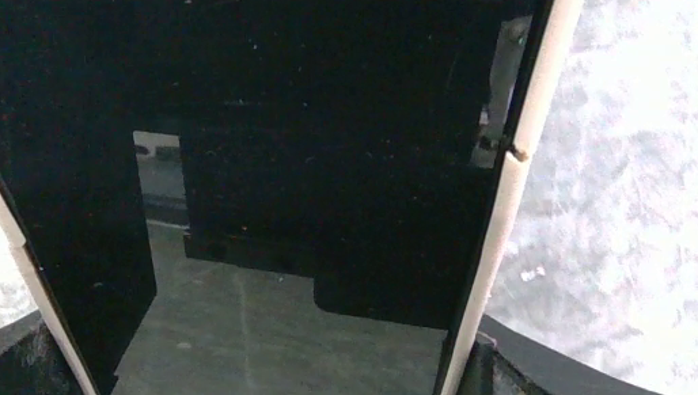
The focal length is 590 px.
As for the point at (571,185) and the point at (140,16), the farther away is the point at (571,185).
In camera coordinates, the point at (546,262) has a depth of 17.8 cm.
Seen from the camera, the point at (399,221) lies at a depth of 7.9 cm.
